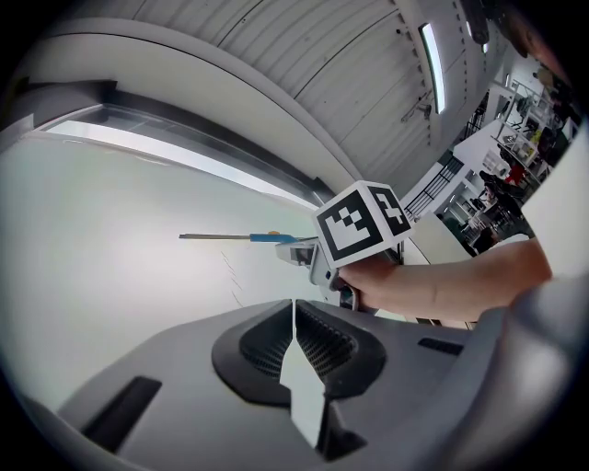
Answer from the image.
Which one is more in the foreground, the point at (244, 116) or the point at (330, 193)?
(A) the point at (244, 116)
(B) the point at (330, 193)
A
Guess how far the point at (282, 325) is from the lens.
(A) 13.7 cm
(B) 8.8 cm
B
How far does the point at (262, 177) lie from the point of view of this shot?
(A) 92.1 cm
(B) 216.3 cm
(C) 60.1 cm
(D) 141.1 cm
A
